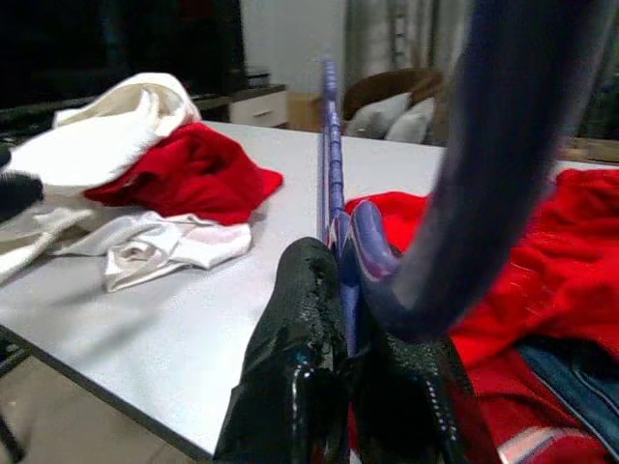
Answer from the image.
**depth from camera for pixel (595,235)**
22.1 centimetres

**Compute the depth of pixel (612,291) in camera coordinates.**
18.1 centimetres

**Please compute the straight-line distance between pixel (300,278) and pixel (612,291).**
18.2 centimetres

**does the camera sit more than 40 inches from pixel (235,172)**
nope

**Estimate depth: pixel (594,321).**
18.1 centimetres

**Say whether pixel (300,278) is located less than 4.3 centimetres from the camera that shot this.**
nope

